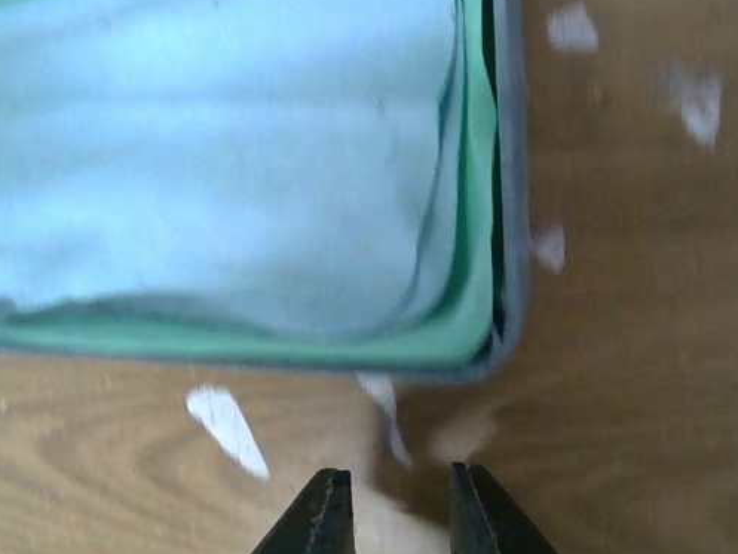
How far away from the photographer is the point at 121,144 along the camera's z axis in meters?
0.112

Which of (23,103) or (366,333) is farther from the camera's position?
(23,103)

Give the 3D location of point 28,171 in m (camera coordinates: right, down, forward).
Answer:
(-0.069, -0.021, 0.122)

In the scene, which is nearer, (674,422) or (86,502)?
(674,422)

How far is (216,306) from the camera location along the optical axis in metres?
0.106

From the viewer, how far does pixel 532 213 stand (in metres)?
0.087

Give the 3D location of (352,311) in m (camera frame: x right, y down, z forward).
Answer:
(-0.003, 0.006, 0.095)

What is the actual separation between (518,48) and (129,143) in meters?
0.072

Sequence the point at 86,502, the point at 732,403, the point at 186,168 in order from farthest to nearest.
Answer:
the point at 86,502
the point at 186,168
the point at 732,403

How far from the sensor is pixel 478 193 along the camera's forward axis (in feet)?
0.287

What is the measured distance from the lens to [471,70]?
0.282 ft

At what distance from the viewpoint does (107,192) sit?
114 mm

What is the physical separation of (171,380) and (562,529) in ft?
0.258

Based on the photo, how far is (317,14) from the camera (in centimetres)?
9.3

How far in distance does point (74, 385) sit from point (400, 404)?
0.077 m

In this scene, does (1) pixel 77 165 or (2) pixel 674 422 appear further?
(1) pixel 77 165

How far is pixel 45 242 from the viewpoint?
0.122m

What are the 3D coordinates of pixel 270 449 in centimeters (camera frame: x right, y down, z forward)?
(-1.8, 3.3, 11.0)

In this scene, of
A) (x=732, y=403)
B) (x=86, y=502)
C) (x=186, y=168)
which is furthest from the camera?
(x=86, y=502)

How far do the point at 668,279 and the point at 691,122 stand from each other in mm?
22

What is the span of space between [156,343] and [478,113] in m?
0.074

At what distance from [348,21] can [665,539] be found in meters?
0.092

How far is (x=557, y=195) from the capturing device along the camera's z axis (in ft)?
0.280
